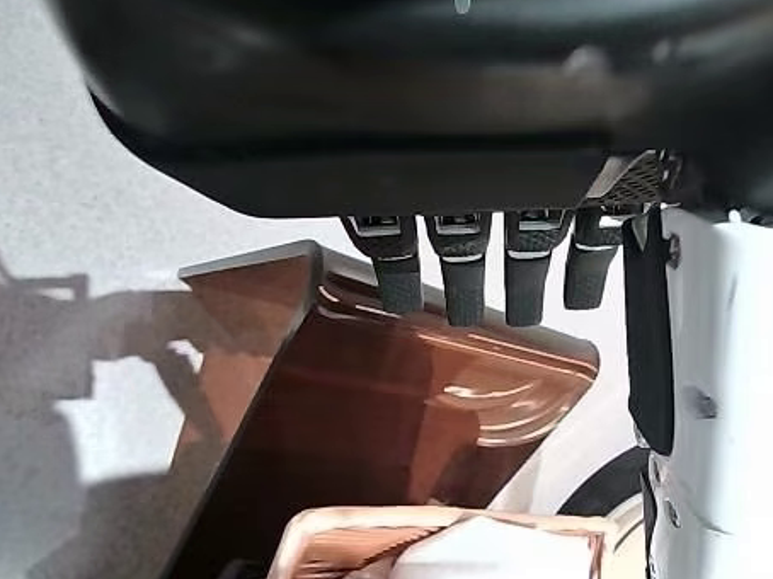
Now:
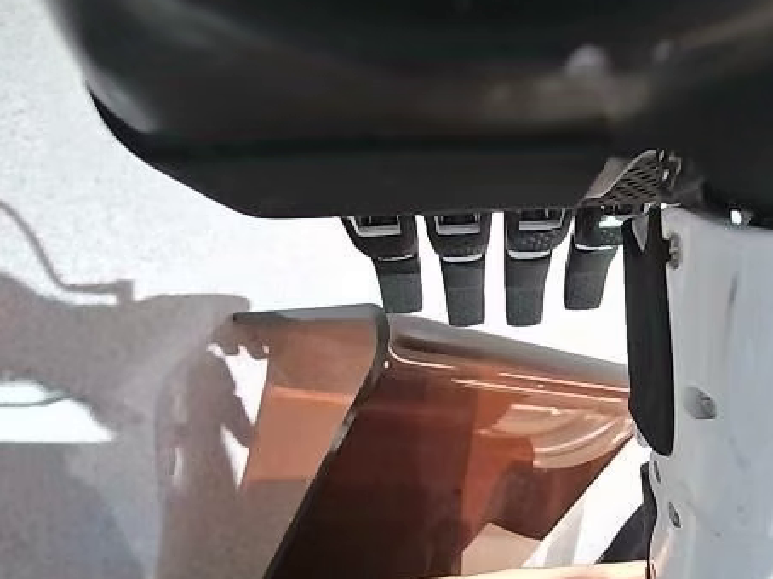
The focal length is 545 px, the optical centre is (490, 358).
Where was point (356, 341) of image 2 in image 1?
[291, 282]
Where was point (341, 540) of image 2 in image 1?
[269, 491]
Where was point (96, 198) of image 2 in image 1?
[37, 144]
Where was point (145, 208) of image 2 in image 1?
[89, 159]
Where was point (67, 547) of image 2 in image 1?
out of view
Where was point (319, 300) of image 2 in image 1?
hidden
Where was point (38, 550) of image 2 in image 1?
out of view
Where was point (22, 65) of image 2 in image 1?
out of view
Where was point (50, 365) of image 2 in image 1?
out of view
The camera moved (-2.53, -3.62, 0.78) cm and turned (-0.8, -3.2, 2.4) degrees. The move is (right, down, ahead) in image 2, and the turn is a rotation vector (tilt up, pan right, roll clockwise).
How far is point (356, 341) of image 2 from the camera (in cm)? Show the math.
In image 1: (291, 282)
Lens distortion: small
Corrected for the turn = (291, 282) rotated by (0.8, 3.2, -2.4) degrees = (321, 283)
Shift in y = 283 - 341 = -58 px
Pixels from centre = 283 - 358 = -75 px
Depth = (focal length × move down - pixels from centre × move ahead) / shift = (545 × (-3.62) - (-75) × 0.78) / (-58) = (-1972.9 - (-58.5)) / (-58) = -1914.4 / (-58) = 33.0 cm
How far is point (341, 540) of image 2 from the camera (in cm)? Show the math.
In image 1: (269, 491)
Lens distortion: small
Corrected for the turn = (269, 491) rotated by (0.8, 3.2, -2.4) degrees = (310, 489)
Shift in y = 489 - 540 = -51 px
Pixels from centre = 489 - 358 = 131 px
Depth = (focal length × move down - pixels from centre × move ahead) / shift = (545 × (-3.62) - 131 × 0.78) / (-51) = (-1972.9 - 102.18) / (-51) = -2075.08 / (-51) = 40.7 cm
